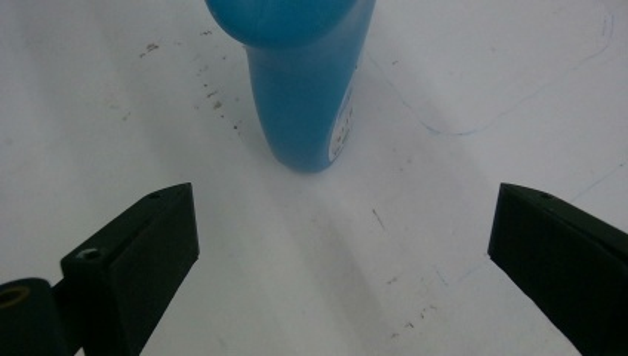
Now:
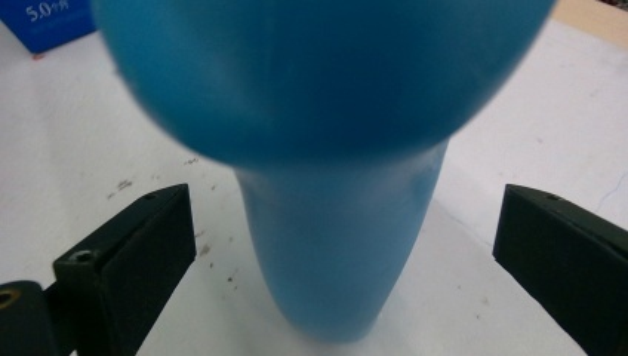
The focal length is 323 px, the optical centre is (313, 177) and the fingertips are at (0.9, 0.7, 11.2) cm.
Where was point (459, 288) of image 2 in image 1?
[393, 150]
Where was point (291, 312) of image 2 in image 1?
[280, 155]
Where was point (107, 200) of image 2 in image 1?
[140, 58]
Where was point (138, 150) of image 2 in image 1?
[162, 17]
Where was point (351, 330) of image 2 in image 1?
[316, 165]
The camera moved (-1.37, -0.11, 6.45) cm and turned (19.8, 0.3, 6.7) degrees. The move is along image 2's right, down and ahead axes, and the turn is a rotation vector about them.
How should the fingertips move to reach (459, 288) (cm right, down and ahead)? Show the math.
Match in image 1: (393, 150)
Lens distortion: small
Without the rotation = (393, 150) rotated by (-19.8, -0.3, -6.7) degrees = (396, 254)
Shift in x = 396 - 459 = -63 px
Pixels from centre = 396 - 313 = 83 px
Depth = (focal length × move right - pixels from centre × move ahead) / shift = (323 × (-1.37) - 83 × 6.45) / (-63) = (-442.51 - 535.35) / (-63) = -977.86 / (-63) = 15.5 cm
Right of the camera = (x - centre x) × depth / focal length = (459 - 313) × 15.5 / 323 = 7.0 cm
Down from the camera = (y - centre y) × depth / focal length = (288 - 177) × 15.5 / 323 = 5.3 cm
Offset = (right, down, depth) - fingertips = (7.0, 5.3, 15.5) - (0.9, 0.7, 11.2) = (6.1, 4.6, 4.3) cm
Would the fingertips close on that exact spot? no
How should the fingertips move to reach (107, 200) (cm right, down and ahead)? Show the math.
Match in image 1: (140, 58)
Lens distortion: small
Without the rotation = (140, 58) rotated by (-19.8, -0.3, -6.7) degrees = (141, 194)
Shift in x = 141 - 107 = 34 px
Pixels from centre = 141 - 313 = -172 px
Depth = (focal length × move right - pixels from centre × move ahead) / shift = (323 × (-1.37) - (-172) × 6.45) / 34 = (-442.51 - (-1109.4)) / 34 = 666.89 / 34 = 19.6 cm
Right of the camera = (x - centre x) × depth / focal length = (107 - 313) × 19.6 / 323 = -12.5 cm
Down from the camera = (y - centre y) × depth / focal length = (200 - 177) × 19.6 / 323 = 1.4 cm
Offset = (right, down, depth) - fingertips = (-12.5, 1.4, 19.6) - (0.9, 0.7, 11.2) = (-13.4, 0.7, 8.4) cm
Would the fingertips close on that exact spot? no
